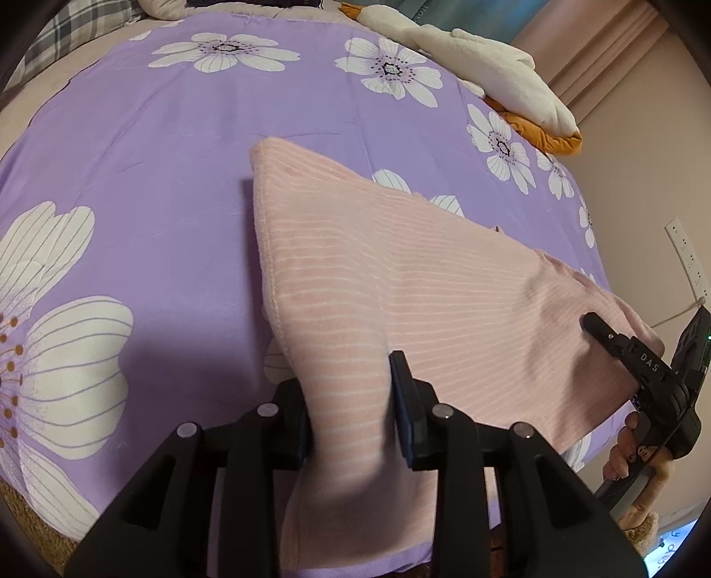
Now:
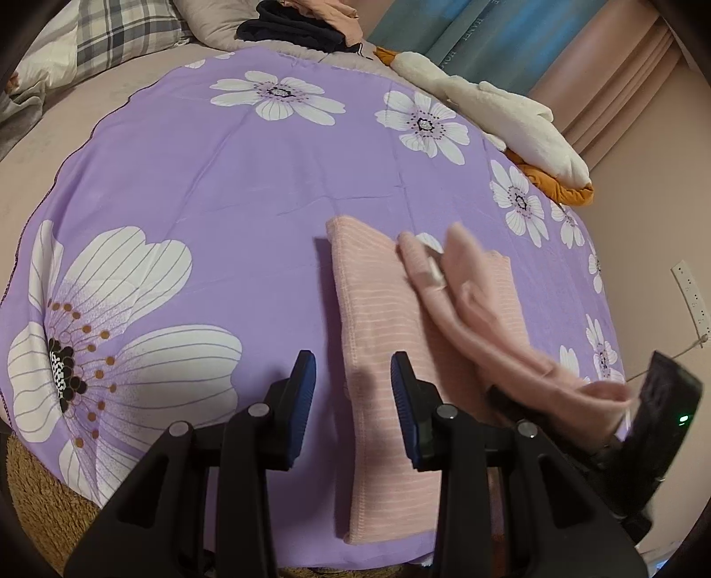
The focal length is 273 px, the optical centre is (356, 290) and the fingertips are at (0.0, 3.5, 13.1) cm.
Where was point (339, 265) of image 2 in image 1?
[259, 194]
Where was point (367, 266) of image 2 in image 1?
[299, 195]
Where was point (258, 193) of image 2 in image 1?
[178, 141]
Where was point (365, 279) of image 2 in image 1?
[295, 210]
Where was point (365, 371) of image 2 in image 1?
[292, 330]
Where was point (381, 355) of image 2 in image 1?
[317, 307]
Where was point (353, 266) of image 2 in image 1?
[277, 194]
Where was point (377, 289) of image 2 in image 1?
[309, 220]
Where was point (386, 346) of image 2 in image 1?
[323, 293]
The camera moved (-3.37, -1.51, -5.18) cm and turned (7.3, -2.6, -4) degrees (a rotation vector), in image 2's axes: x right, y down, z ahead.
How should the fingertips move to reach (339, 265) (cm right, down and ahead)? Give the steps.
In image 1: (259, 194)
Lens distortion: too large to triangulate
Depth: about 18.5 cm
Right of the camera = (x - centre x) * depth / focal length = (339 - 356) * 18.5 / 273 = -1.2 cm
Down from the camera = (y - centre y) * depth / focal length = (265 - 290) * 18.5 / 273 = -1.7 cm
Offset = (right, down, depth) - fingertips = (-1.2, -1.7, 18.5) - (0.0, 3.5, 13.1) = (-1.2, -5.2, 5.4) cm
Between the fingers? no
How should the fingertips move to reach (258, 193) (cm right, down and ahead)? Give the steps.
In image 1: (178, 141)
Lens distortion: too large to triangulate
Depth: about 22.4 cm
Right of the camera: about -8.8 cm
Down from the camera: about -8.8 cm
Offset = (right, down, depth) - fingertips = (-8.8, -8.8, 22.4) - (0.0, 3.5, 13.1) = (-8.8, -12.3, 9.3) cm
Between the fingers? no
